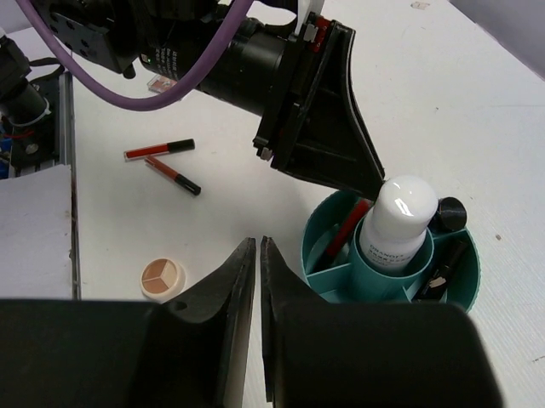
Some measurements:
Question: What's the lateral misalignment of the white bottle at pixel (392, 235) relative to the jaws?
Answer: Close to 9 centimeters right.

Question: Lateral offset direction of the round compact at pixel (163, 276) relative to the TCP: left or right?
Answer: Pretty sure it's left.

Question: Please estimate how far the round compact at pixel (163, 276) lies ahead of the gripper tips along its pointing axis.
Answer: Something like 10 centimeters.

